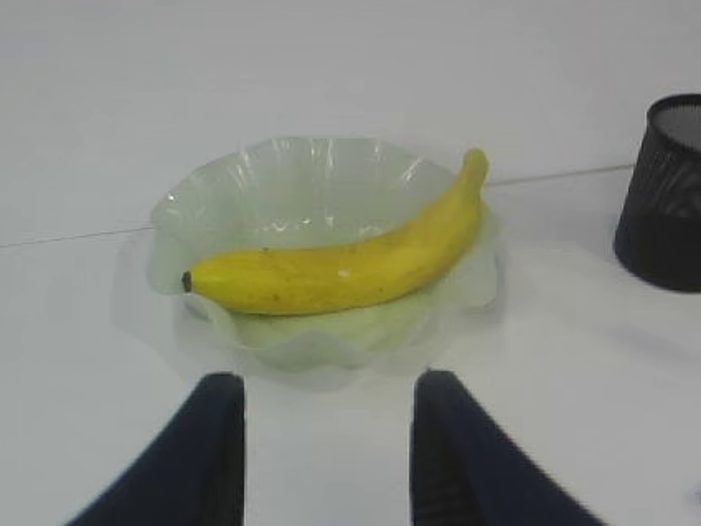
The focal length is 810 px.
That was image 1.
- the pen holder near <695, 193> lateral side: right
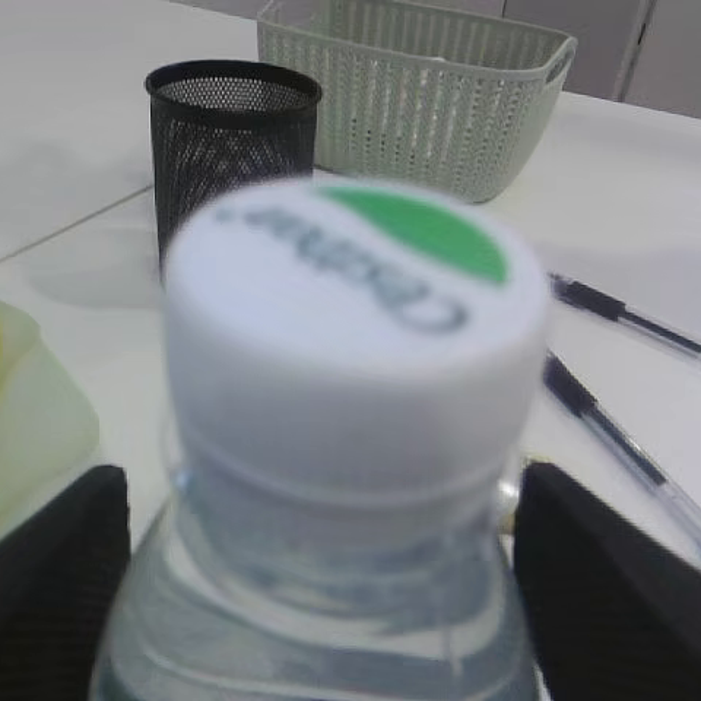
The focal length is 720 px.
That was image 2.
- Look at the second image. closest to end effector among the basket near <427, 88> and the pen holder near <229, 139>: the pen holder
